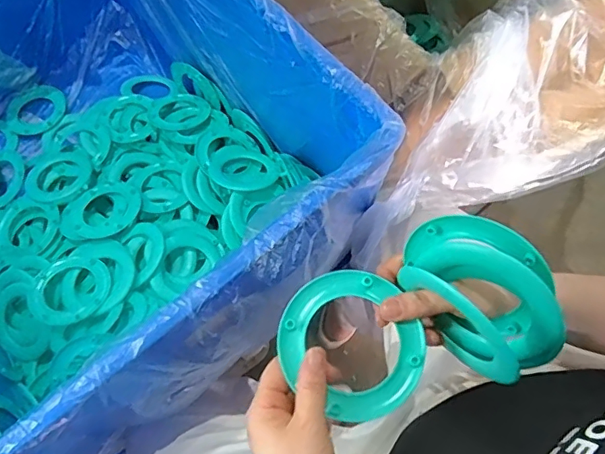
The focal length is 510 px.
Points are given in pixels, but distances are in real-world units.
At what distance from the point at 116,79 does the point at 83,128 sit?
146mm

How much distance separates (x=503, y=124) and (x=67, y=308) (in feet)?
1.993

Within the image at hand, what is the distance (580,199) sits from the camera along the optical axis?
1204 mm

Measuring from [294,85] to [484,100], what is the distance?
0.733ft

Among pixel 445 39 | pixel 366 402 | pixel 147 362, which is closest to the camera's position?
pixel 366 402

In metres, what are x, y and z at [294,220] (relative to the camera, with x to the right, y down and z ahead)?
(-0.007, -0.006, 0.476)

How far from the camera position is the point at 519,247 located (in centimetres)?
33.3

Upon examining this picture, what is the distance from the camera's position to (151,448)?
627 mm

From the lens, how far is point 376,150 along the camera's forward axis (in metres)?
0.502

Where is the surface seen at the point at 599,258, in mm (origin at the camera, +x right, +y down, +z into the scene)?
(692, 74, 1189)

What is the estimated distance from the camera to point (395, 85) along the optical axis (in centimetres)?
62.2

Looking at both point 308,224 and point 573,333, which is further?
point 308,224

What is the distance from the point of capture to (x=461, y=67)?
0.613 meters

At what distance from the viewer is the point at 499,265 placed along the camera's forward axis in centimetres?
33.5

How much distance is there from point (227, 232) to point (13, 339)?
0.337 metres

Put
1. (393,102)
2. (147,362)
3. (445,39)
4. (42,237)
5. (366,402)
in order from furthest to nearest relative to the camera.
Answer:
(445,39), (42,237), (393,102), (147,362), (366,402)

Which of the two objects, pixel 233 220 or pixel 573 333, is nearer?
pixel 573 333

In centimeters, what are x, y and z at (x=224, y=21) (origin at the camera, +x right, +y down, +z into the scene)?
(-10.3, -27.1, 67.6)

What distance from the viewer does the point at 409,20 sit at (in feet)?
3.617

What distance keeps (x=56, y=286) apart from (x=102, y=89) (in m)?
0.420

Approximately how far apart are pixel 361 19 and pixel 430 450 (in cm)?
50.5

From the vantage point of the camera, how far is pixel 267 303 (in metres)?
0.469

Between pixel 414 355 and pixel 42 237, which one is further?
pixel 42 237
